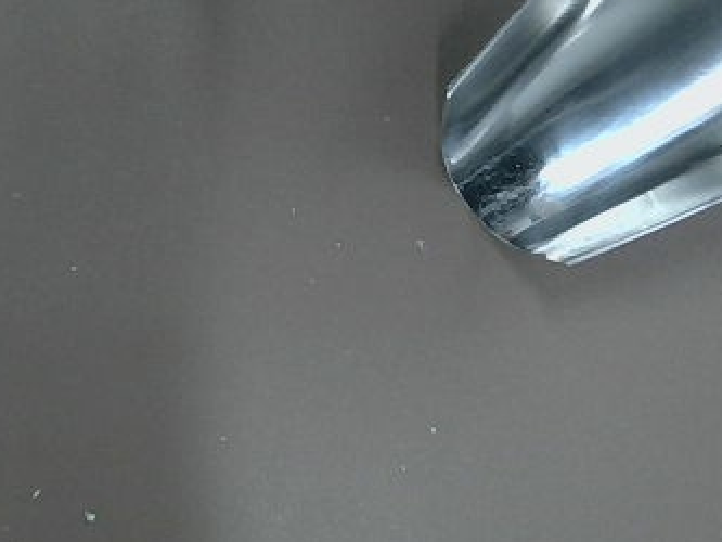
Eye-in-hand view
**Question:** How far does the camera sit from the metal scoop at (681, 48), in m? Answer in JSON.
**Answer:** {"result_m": 0.319}

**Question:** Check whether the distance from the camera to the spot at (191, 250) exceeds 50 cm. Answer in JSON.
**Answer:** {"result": false}

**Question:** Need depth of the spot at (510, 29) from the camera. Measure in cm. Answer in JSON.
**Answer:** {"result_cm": 32.3}

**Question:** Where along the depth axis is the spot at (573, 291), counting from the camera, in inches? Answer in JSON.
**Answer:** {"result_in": 13.4}

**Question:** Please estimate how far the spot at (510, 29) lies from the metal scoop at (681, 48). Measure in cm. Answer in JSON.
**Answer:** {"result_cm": 5.4}

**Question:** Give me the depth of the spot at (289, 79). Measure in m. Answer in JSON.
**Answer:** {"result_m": 0.334}

